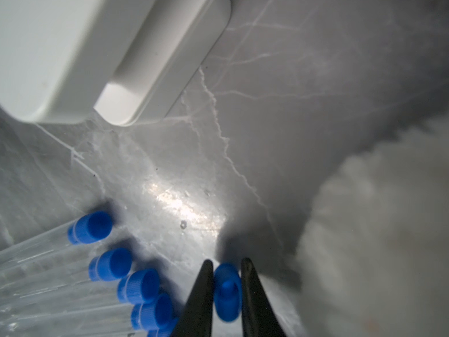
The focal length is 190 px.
### Aligning with the blue stopper. Lateral correction? Vertical correction? (Unit: cm)
0.2 cm right and 0.8 cm down

### Let me know the depth of the blue stopper. (Unit: cm)
~9.3 cm

